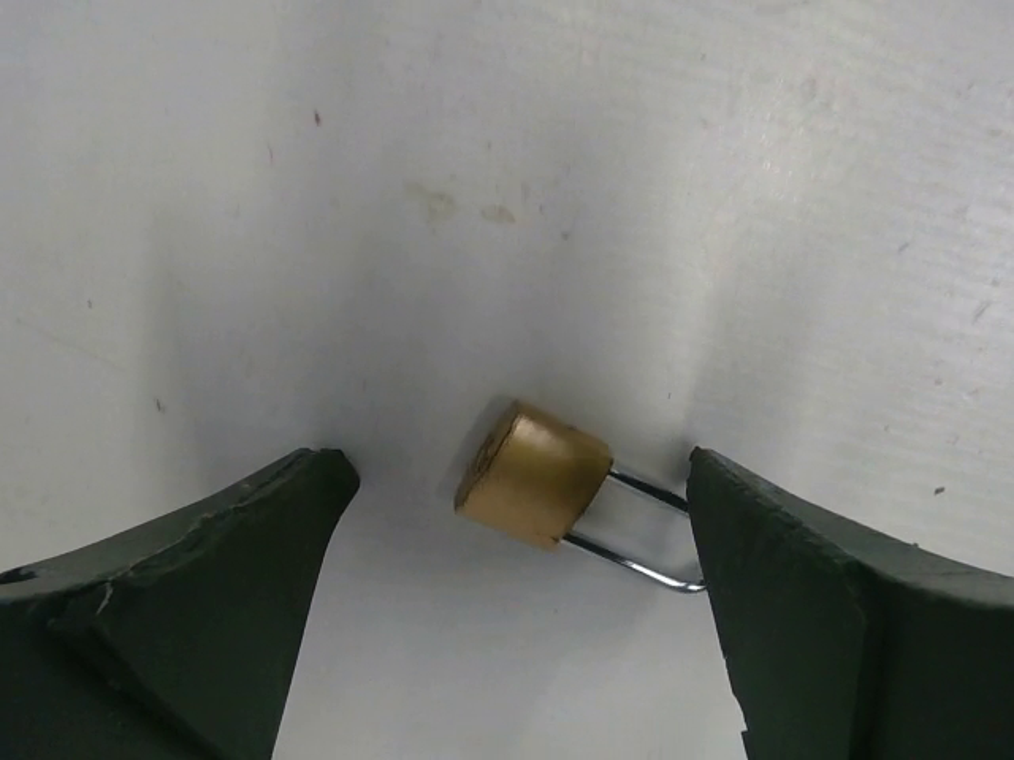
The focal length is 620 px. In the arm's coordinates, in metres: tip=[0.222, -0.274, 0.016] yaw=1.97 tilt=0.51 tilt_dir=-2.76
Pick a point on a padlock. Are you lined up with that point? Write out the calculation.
Padlock: pixel (536, 474)
Where the gripper would land: (508, 461)
Gap right in the image ~ 0.007 m
Gap up in the image ~ 0.003 m
Image right, in the arm's axes = (cos(yaw), sin(yaw)) = (cos(1.97), sin(1.97)) = (-0.389, 0.921)
Image up, in the arm's axes = (-sin(yaw), cos(yaw)) = (-0.921, -0.389)
Move = gap right * image right + gap up * image up = 0.007 * (-0.389, 0.921) + 0.003 * (-0.921, -0.389) = (-0.005, 0.005) m
Goal = tip + move = (0.222, -0.274) + (-0.005, 0.005) = (0.217, -0.269) m
Distance to move = sqrt((-0.005)**2 + 0.005**2) = 0.007 m
Lined up (within 0.02 m)? 0.007 < 0.02, so yes
